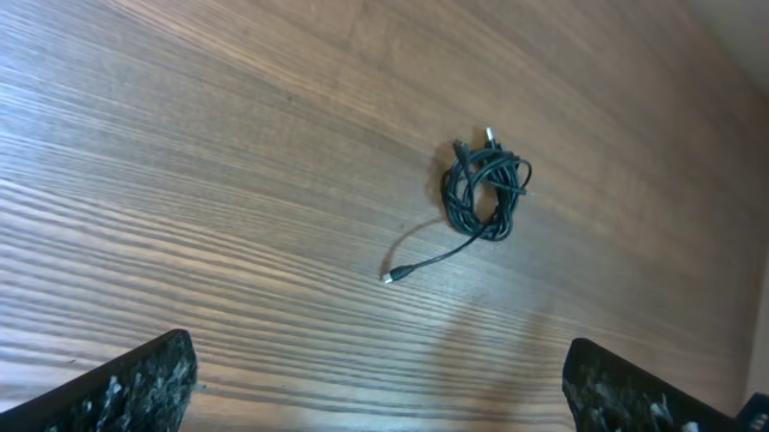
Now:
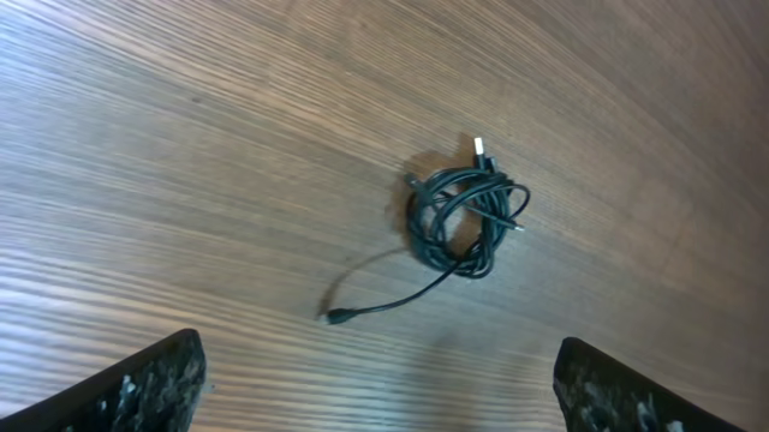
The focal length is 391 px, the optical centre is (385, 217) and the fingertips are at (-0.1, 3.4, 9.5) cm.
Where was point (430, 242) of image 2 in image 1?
[464, 207]
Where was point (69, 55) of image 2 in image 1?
[204, 66]
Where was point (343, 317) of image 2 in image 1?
[403, 272]
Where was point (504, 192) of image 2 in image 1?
[513, 166]
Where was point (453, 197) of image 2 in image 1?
[477, 171]
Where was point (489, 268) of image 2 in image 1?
[508, 231]
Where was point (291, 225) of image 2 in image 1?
[358, 197]
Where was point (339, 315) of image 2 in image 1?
[400, 270]
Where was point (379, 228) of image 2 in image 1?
[422, 201]
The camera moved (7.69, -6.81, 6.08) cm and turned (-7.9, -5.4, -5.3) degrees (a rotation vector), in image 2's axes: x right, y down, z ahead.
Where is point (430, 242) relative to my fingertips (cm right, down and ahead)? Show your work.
In image 1: (464, 207)
Lens distortion: small
Corrected for the turn = (464, 207) rotated by (7.9, 5.4, 5.3) degrees = (508, 161)
Shift in y = 161 − 242 = -81 px
Pixels from centre = 161 − 217 = -56 px
Depth = (focal length × move down − pixels from centre × move ahead) / shift = (391 × (-6.81) − (-56) × 6.08) / (-81) = (-2662.71 − (-340.48)) / (-81) = -2322.23 / (-81) = 28.7 cm
Right of the camera = (x − centre x) × depth / focal length = (430 − 385) × 28.7 / 391 = 3.3 cm
Down from the camera = (y − centre y) × depth / focal length = (242 − 217) × 28.7 / 391 = 1.8 cm
Offset = (right, down, depth) − fingertips = (3.3, 1.8, 28.7) − (-0.1, 3.4, 9.5) = (3.4, -1.6, 19.2) cm
Between the fingers? no
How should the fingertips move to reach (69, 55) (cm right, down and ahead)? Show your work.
In image 1: (204, 66)
Lens distortion: small
Corrected for the turn = (204, 66) rotated by (7.9, 5.4, 5.3) degrees = (254, -8)
Shift in x = 254 − 69 = 185 px
Pixels from centre = 254 − 385 = -131 px
Depth = (focal length × move right − pixels from centre × move ahead) / shift = (391 × 7.69 − (-131) × 6.08) / 185 = (3006.79 − (-796.48)) / 185 = 3803.27 / 185 = 20.6 cm
Right of the camera ≈ -16.9 cm
Down from the camera ≈ -8.6 cm
Offset = (right, down, depth) − fingertips = (-16.9, -8.6, 20.6) − (-0.1, 3.4, 9.5) = (-16.8, -12.0, 11.1) cm
Between the fingers? no
